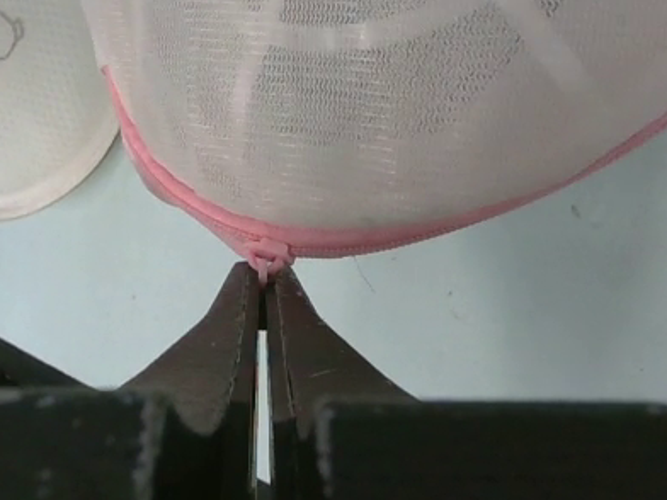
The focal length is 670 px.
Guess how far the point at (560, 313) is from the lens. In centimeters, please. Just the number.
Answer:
21.6
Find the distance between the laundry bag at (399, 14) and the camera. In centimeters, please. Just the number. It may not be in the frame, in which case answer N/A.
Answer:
11.2
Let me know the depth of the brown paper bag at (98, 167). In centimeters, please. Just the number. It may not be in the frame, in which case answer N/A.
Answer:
N/A
